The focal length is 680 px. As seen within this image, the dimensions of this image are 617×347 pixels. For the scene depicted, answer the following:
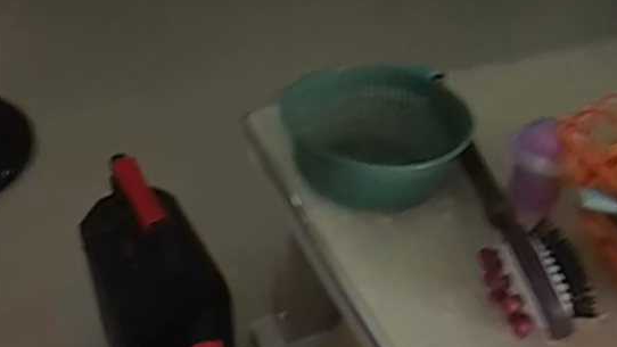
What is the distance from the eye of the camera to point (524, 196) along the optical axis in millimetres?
584

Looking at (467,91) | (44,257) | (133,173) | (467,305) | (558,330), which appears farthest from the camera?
(44,257)

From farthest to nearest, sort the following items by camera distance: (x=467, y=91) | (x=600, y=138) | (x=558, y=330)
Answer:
1. (x=467, y=91)
2. (x=600, y=138)
3. (x=558, y=330)

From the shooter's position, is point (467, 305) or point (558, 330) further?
point (467, 305)

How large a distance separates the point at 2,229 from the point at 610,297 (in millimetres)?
1108

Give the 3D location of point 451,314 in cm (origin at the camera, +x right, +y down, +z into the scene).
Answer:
(10.5, 10.4, 50.2)

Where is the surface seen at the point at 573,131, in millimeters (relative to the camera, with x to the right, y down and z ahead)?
(216, -34, 559)

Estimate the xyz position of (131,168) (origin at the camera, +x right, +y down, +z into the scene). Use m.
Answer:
(-0.215, -0.006, 0.827)

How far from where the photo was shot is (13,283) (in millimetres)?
1366

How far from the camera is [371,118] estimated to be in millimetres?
681

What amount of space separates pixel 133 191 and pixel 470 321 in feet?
1.634

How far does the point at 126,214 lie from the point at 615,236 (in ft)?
1.989

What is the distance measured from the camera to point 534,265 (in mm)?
466

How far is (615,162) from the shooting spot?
0.583m

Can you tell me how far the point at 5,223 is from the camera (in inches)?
49.96

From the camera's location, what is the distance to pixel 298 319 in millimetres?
905

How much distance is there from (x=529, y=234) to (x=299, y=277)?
427 mm

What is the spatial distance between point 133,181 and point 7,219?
0.540 meters

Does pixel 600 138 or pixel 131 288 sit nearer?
pixel 600 138

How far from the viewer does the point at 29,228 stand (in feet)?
4.198

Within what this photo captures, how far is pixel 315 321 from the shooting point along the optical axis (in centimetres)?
90.0

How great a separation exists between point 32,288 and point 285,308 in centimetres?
72.8

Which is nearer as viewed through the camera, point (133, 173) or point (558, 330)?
point (558, 330)
